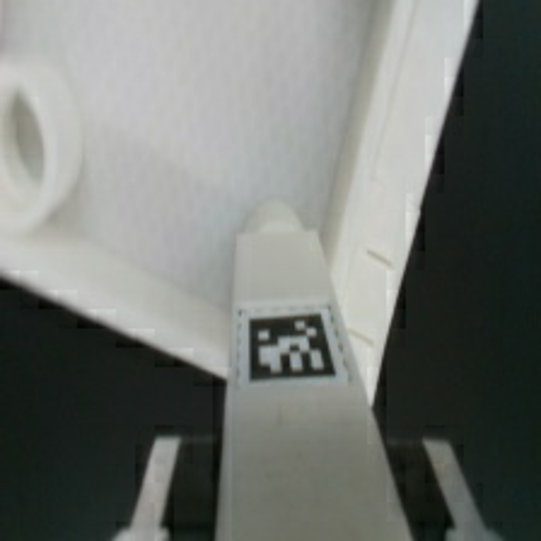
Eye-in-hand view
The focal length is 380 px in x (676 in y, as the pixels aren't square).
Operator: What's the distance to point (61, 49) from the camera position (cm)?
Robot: 15.6 cm
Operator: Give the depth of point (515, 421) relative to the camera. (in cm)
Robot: 20.0 cm
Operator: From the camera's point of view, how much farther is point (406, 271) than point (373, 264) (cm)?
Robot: 3.2 cm
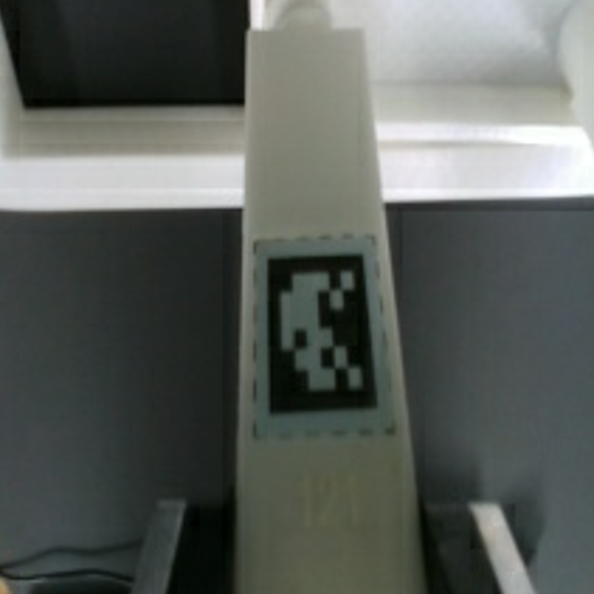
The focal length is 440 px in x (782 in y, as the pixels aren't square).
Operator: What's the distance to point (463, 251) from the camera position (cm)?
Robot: 31.4 cm
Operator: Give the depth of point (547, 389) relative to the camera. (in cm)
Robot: 37.7 cm
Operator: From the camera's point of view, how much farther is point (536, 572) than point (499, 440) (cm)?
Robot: 10.0 cm
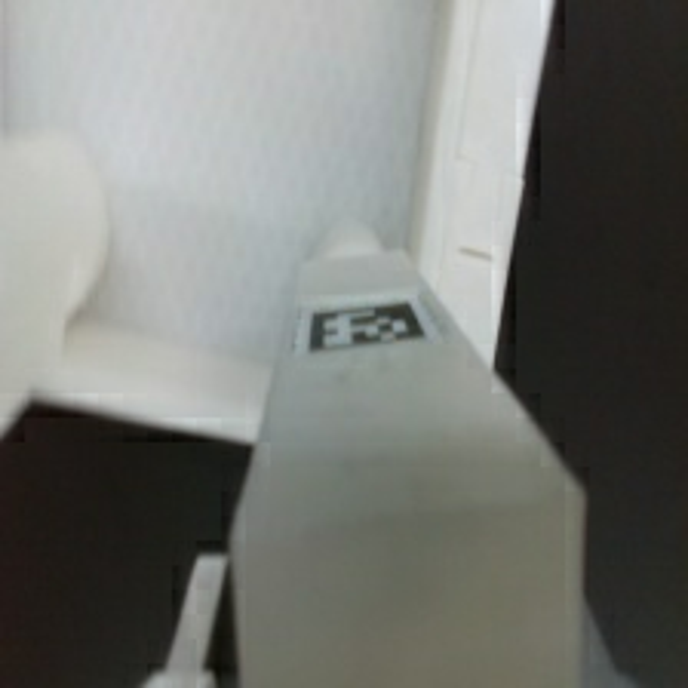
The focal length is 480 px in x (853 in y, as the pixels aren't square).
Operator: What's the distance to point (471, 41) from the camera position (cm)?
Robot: 14.2 cm
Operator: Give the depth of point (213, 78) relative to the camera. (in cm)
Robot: 16.5 cm
